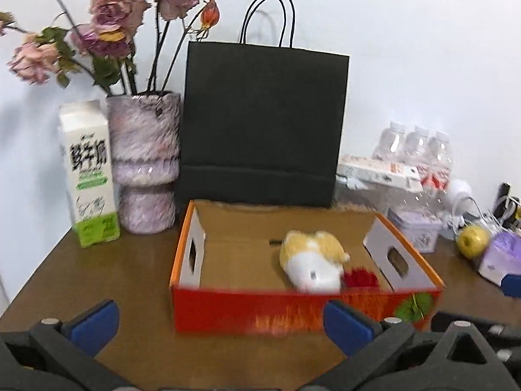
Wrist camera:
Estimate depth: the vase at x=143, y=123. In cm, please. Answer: 45.8
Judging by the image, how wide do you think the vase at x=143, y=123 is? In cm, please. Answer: 10.8
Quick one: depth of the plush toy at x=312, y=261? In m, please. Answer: 0.403
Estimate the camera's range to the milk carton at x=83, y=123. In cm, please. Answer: 43.5
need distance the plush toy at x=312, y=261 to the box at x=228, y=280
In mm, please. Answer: 120
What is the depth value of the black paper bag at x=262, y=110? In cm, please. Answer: 46.4
